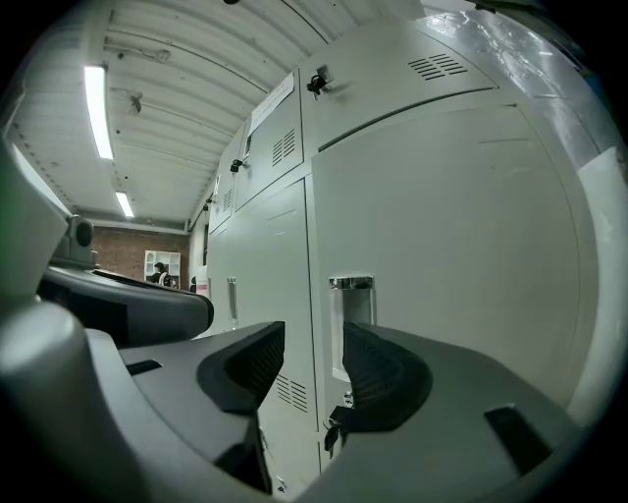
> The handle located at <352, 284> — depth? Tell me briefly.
Around 13.3 cm.
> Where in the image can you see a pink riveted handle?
I don't see any pink riveted handle in this image.
